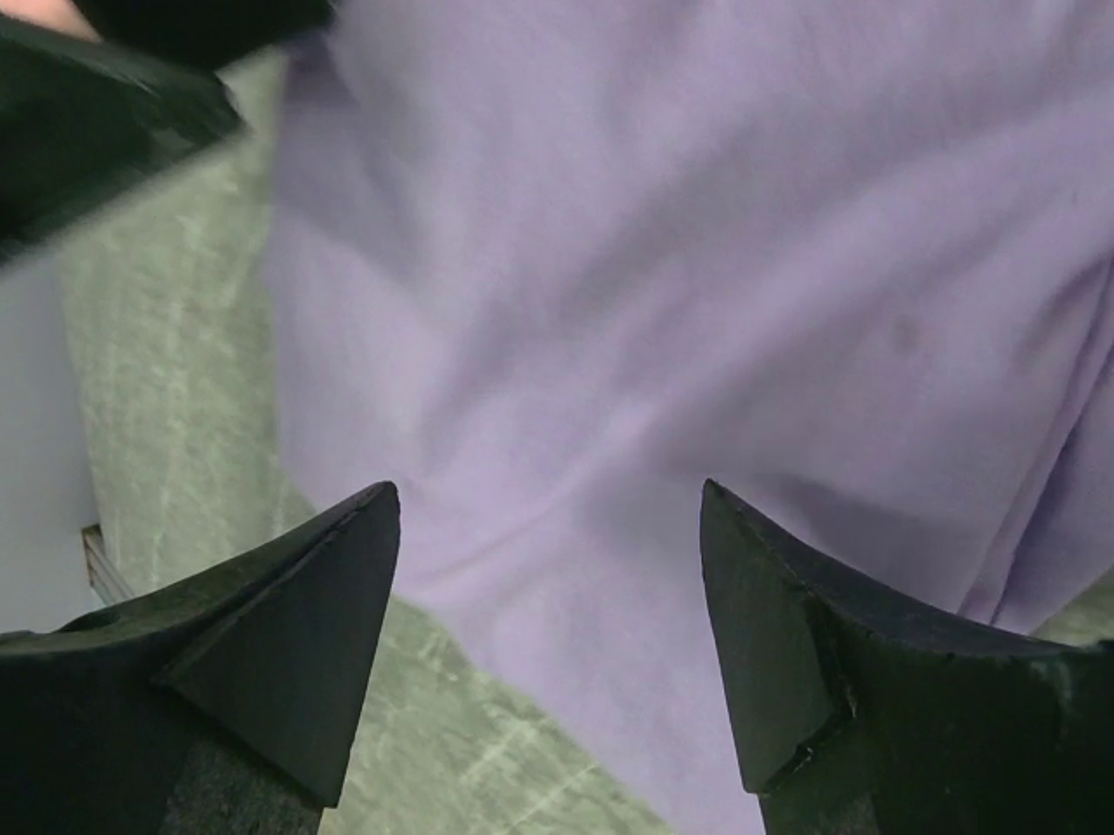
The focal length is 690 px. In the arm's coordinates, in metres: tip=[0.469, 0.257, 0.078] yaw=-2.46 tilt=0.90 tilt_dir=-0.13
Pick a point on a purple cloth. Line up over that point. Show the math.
Purple cloth: pixel (610, 253)
Going straight down, the gripper lands at: (681, 442)
Gap right in the image ≈ -0.024 m
Gap up in the image ≈ 0.049 m
Image right, in the arm's axes = (cos(yaw), sin(yaw)) = (cos(-2.46), sin(-2.46)) = (-0.777, -0.630)
Image up, in the arm's axes = (-sin(yaw), cos(yaw)) = (0.630, -0.777)
Move = gap right × image right + gap up × image up = -0.024 × (-0.777, -0.630) + 0.049 × (0.630, -0.777) = (0.050, -0.023) m
Target = tip + move = (0.469, 0.257) + (0.050, -0.023) = (0.519, 0.234) m
Distance to move = √(0.050² + (-0.023)²) = 0.055 m
Lined up to begin with (within 0.02 m)? 0.055 ≥ 0.02, so no
